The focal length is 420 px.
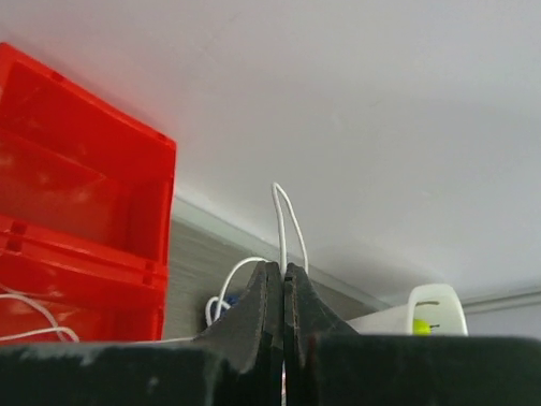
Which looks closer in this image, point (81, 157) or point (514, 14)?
point (514, 14)

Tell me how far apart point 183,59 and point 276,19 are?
7.4 centimetres

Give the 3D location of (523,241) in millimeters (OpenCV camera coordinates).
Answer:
(379, 57, 609)

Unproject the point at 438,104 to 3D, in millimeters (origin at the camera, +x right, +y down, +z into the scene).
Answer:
(141, -82, 350)

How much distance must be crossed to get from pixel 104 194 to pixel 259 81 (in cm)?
17.2

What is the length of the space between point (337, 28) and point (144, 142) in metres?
0.18

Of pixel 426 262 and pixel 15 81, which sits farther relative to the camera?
pixel 426 262

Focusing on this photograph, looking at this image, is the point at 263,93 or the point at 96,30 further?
the point at 263,93

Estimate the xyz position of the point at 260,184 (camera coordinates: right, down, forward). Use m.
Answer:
(-0.010, -0.020, 0.456)

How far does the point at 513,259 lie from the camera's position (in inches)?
26.65

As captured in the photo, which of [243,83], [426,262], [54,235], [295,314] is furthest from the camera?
[426,262]

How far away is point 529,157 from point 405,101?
0.17 metres

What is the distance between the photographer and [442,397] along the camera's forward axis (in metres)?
0.03

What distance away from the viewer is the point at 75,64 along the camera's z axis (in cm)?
31.0

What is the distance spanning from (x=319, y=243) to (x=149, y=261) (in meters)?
0.34

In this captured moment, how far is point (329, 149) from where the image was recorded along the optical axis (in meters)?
0.40

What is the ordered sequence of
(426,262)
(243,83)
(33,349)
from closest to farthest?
(33,349), (243,83), (426,262)

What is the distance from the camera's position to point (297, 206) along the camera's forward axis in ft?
1.65

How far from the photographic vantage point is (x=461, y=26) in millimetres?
283

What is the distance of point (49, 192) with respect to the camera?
34.2 centimetres

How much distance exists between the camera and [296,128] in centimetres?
37.6

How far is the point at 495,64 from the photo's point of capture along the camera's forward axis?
312 millimetres

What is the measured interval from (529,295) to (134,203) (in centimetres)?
79.5
